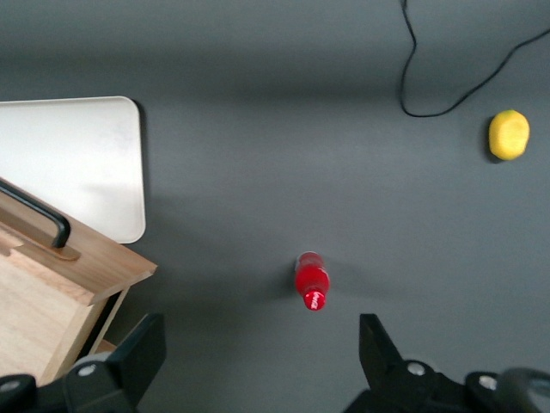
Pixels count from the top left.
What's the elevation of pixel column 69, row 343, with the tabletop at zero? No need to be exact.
28cm
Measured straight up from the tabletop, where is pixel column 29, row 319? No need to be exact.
24cm
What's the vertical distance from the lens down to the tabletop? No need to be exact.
61cm
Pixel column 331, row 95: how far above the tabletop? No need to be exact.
0cm
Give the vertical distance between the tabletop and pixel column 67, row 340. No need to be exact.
28cm
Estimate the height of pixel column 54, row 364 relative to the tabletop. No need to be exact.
28cm
